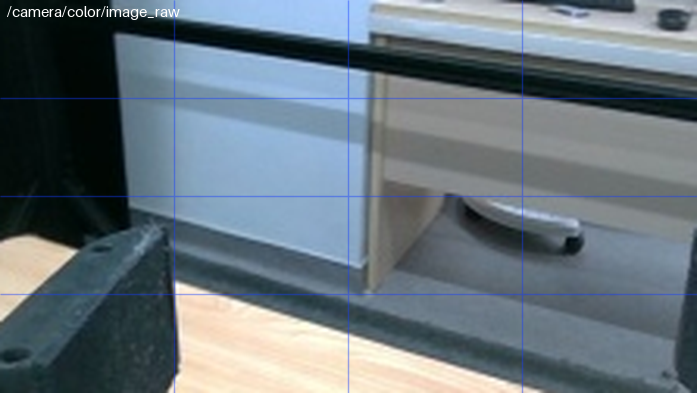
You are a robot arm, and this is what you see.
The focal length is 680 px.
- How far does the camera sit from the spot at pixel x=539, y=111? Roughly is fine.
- About 1.4 m from the camera.
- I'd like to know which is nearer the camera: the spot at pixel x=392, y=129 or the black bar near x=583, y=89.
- The black bar near x=583, y=89.
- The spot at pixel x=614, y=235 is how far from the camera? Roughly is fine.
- It's about 2.0 m away.
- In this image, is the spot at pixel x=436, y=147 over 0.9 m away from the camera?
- Yes
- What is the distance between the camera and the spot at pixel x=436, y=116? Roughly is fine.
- 1.5 m or so.
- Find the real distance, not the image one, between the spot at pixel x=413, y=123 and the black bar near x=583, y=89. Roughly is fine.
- Around 0.5 m, point to point.
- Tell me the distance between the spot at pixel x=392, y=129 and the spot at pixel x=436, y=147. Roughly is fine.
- About 0.1 m apart.
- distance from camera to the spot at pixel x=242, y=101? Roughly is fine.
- It's 1.7 m away.
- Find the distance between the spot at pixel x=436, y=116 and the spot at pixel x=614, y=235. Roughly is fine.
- approx 0.9 m
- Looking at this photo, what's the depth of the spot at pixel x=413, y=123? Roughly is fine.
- Somewhere near 1.5 m.
